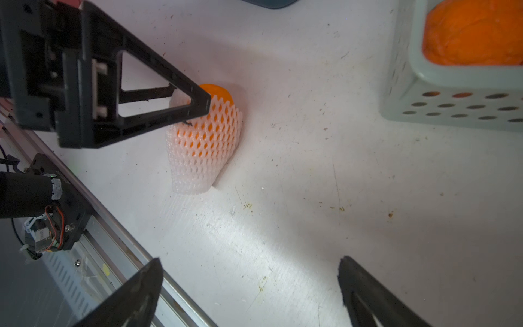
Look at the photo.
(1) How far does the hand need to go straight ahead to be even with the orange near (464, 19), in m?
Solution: Roughly 0.079 meters ahead of the tips.
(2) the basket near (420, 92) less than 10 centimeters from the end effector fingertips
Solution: No
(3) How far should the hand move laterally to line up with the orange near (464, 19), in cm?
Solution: It comes to 13.2 centimeters to the right.
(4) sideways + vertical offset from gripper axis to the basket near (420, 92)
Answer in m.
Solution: Move 0.102 meters to the right and 0.074 meters up.
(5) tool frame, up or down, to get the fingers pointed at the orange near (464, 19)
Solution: In the gripper frame, the vertical direction toward the orange near (464, 19) is up.
